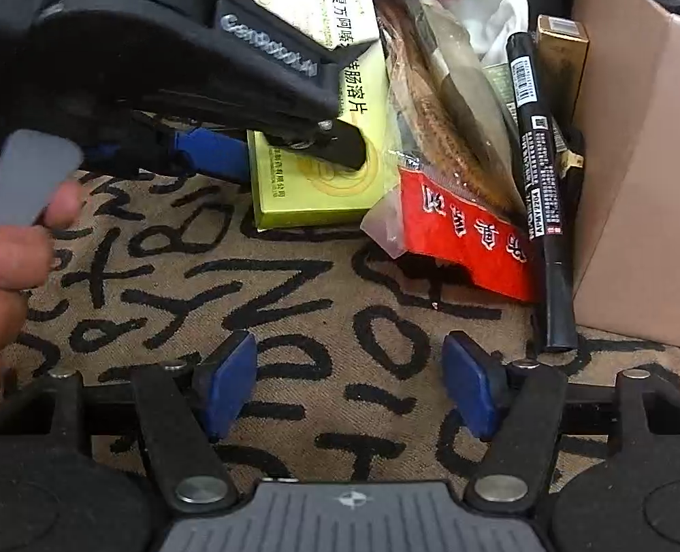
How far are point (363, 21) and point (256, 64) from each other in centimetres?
14.3

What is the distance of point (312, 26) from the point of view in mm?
221

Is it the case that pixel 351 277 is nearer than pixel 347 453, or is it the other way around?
pixel 347 453

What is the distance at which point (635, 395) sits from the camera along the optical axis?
0.08 metres

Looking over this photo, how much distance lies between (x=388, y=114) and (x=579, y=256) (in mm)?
103

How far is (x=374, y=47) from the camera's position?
0.720 feet

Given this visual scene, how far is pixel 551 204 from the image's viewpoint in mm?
175

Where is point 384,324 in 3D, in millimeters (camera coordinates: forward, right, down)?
(180, 16, 17)

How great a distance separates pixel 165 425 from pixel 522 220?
15.7 cm

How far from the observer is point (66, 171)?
0.386 feet

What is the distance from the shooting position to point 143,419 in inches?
2.99

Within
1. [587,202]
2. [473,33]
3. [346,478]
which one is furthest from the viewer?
[473,33]

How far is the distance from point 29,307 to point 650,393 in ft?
0.69

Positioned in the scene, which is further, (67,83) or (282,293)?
(282,293)

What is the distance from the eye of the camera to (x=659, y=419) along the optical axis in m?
0.08

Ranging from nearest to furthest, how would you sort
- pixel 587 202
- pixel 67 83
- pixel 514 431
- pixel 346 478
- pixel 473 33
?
pixel 514 431, pixel 67 83, pixel 346 478, pixel 587 202, pixel 473 33

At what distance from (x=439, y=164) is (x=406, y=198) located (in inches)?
1.21

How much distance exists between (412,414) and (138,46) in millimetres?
126

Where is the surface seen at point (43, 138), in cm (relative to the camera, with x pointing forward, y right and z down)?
(11.0, -7.6, -3.3)

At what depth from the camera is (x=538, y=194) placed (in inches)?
6.99

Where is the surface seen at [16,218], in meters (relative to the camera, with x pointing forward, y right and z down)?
(0.109, -0.082, -0.012)

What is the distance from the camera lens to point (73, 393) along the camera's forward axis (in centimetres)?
8.0

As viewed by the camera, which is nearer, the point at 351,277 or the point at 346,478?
the point at 346,478
